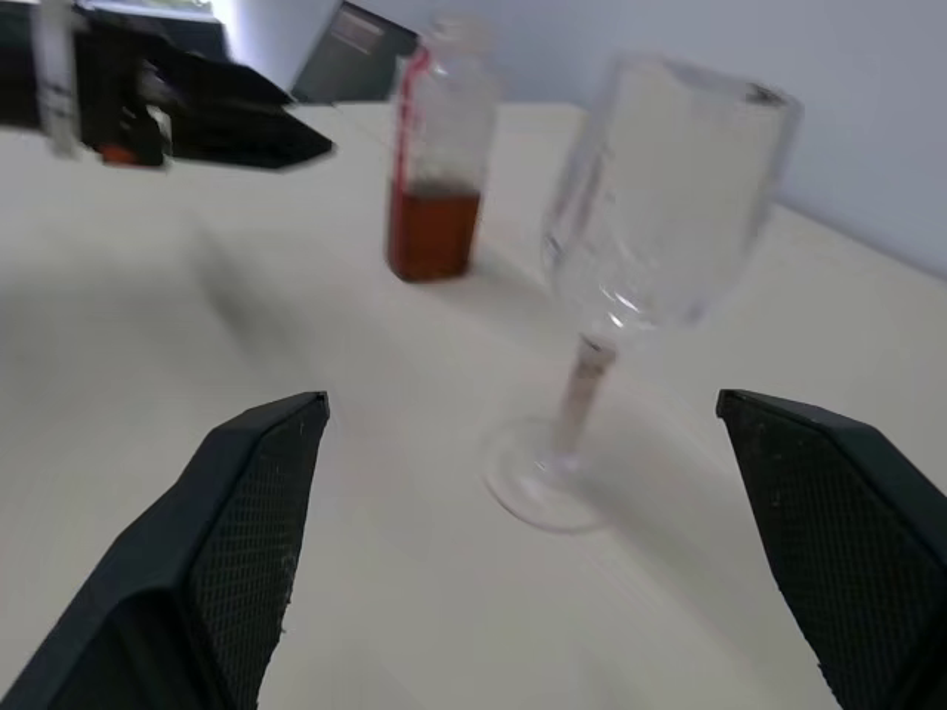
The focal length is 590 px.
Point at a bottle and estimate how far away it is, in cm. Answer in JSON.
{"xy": [449, 92], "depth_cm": 32.4}
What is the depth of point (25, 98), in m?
0.24
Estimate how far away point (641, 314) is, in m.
0.19
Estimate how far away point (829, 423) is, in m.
0.08
